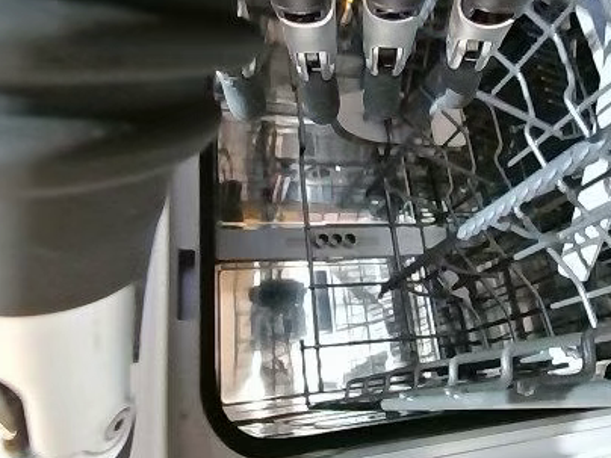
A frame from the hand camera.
(1) Say the depth of point <58, 446>.
Solution: 2.9 inches
(2) Point <58, 8> — depth?
Solution: 1.8 inches
(3) Report the depth value at point <26, 393>.
Solution: 2.7 inches
(4) How far does point <26, 393> sit from point <58, 446>?
Solution: 0.5 inches
(5) Between point <31, 437> and point <88, 452>, how far is it?
Solution: 0.4 inches
(6) Straight-line distance, point <88, 204> to point <58, 8>?
Solution: 0.8 inches
(7) For this image, determine the depth of point <111, 380>.
Solution: 2.9 inches
